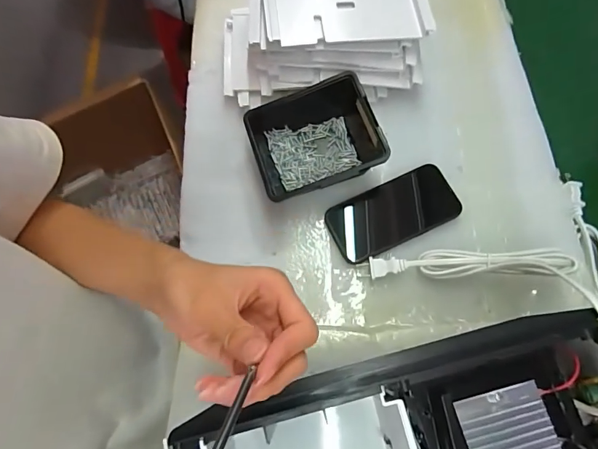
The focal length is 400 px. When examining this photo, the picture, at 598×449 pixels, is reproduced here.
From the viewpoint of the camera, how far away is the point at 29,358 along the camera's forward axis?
331 mm

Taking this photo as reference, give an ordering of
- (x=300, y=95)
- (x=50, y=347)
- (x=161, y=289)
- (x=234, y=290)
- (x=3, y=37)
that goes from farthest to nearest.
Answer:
(x=3, y=37) > (x=300, y=95) > (x=50, y=347) > (x=161, y=289) > (x=234, y=290)

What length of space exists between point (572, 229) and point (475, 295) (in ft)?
0.452

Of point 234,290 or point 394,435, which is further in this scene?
point 394,435

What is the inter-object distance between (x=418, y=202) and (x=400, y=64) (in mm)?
167

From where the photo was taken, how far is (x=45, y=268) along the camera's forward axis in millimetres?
354

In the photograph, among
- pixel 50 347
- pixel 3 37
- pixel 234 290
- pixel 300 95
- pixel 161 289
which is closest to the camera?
pixel 234 290

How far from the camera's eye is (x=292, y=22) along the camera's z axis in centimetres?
47.1

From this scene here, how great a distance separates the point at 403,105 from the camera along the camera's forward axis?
20.38 inches

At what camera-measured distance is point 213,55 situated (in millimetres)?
537

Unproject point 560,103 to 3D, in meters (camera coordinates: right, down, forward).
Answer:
(1.136, -0.524, 1.723)

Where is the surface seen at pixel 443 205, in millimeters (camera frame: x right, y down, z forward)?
(166, -22, 459)

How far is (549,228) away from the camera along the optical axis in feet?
1.452

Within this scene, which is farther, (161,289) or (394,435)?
(394,435)

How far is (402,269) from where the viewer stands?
1.409 ft

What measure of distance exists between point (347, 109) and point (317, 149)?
6.2 cm

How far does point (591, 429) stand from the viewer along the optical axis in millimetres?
321

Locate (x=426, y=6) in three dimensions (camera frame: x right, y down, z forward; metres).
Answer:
(0.147, -0.250, 0.457)

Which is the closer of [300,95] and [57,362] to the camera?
[57,362]

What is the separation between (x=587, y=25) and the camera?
4.807 feet

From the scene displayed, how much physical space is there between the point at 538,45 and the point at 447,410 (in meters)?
1.802

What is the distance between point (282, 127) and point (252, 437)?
0.345m

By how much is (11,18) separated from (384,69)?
1.778 metres
